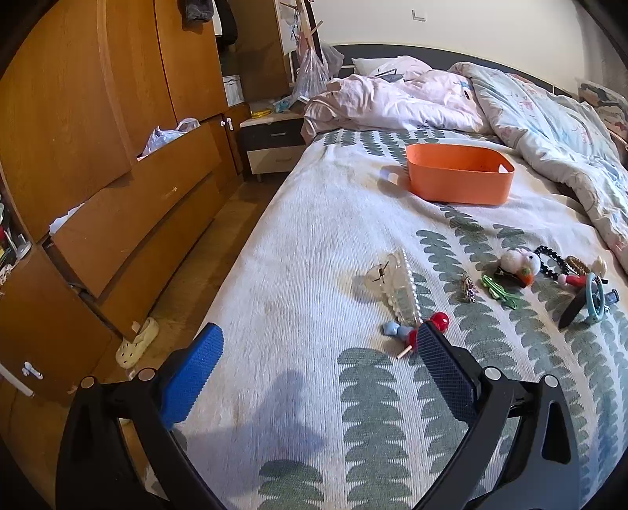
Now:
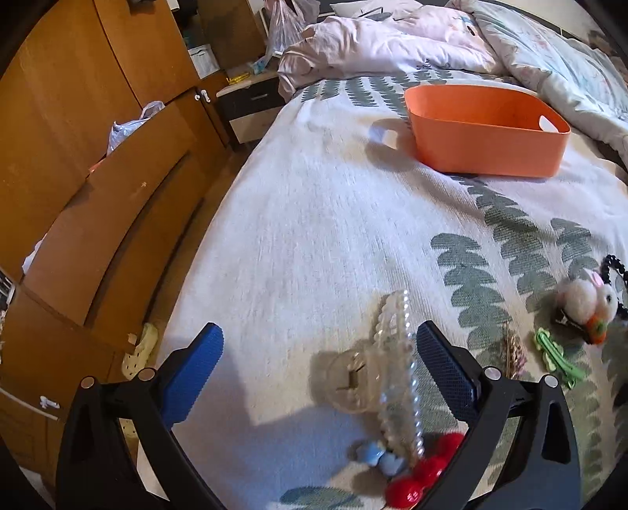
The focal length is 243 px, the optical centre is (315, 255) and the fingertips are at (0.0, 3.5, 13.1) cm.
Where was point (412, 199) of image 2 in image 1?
[404, 212]
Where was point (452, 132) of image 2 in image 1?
[436, 175]
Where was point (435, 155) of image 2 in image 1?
[422, 189]
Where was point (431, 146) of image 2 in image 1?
[420, 184]
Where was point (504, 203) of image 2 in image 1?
[463, 216]
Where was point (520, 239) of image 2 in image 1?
[472, 235]
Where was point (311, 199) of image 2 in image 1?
[343, 207]
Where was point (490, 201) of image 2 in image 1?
[453, 214]
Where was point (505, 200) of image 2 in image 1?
[463, 214]
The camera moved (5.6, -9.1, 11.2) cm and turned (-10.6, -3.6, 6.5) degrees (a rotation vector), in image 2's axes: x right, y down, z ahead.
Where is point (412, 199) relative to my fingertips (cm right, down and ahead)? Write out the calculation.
Match in image 1: (404, 212)
Lens distortion: small
Corrected for the turn = (404, 212) rotated by (10.6, 3.6, -6.5) degrees = (419, 150)
Shift in y = 150 − 199 = -49 px
Pixels from centre = 150 − 255 = -105 px
Depth = (focal length × move down − pixels from centre × move ahead) ÷ shift = (243 × (-9.1) − (-105) × 11.2) ÷ (-49) = (-2211.3 − (-1176)) ÷ (-49) = -1035.3 ÷ (-49) = 21.1 cm
Right of the camera ≈ 9.0 cm
Down from the camera ≈ -5.3 cm
Offset = (right, down, depth) − fingertips = (9.0, -5.3, 21.1) − (0.0, 3.5, 13.1) = (9.0, -8.8, 8.0) cm
Between the fingers? no
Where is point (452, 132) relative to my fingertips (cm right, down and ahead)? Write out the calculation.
Match in image 1: (436, 175)
Lens distortion: too large to triangulate
Depth by eye ≈ 17.7 cm
Right of the camera ≈ 12.6 cm
Down from the camera ≈ -11.4 cm
Offset = (right, down, depth) − fingertips = (12.6, -11.4, 17.7) − (0.0, 3.5, 13.1) = (12.6, -14.9, 4.6) cm
Between the fingers? no
